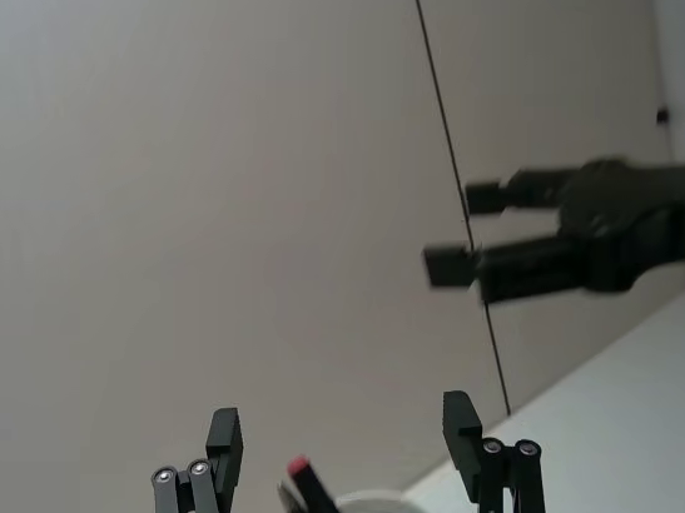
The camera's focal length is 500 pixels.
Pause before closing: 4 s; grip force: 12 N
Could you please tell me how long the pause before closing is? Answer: The pause before closing is 4 s.
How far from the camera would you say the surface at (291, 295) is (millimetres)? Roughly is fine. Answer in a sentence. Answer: The camera's distance to the surface at (291, 295) comes out to 397 mm.
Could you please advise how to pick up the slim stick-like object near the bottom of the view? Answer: Lower the open fingers on either side of it, close them gently around its shaft, and lift it slowly clear of the things beside it.
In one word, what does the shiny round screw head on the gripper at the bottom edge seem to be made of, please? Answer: Metal
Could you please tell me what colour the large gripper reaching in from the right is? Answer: The gripper reaching in from the right is black.
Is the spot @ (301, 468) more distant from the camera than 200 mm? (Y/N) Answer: Y.
